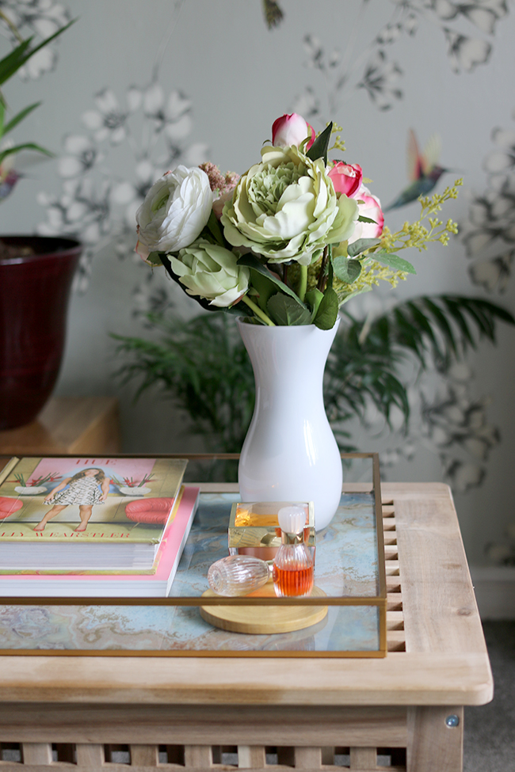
Query: Can the hand, opened 2 inches, get around the perfume bottle at (292, 556)? True or false?
Result: True.
Query: The white ceramic vase at (290, 421) from the round wooden coaster at (264, 615), distance in inches?
Result: 7.8 inches.
Query: Longest side of the round wooden coaster at (264, 615) — how long in inches?
Result: 4.0 inches.
Query: How long does the white ceramic vase at (290, 421) measure from end to end in inches?
Result: 7.5 inches.
Query: The square glass perfume bottle at (264, 528) — real length in inches?
Result: 3.0 inches.
Query: What's the overall length of the perfume bottle at (292, 556) in inches?
Result: 3.0 inches.
Query: What distance is the round wooden coaster at (264, 615) from the camera at in inches?
Result: 36.5 inches.
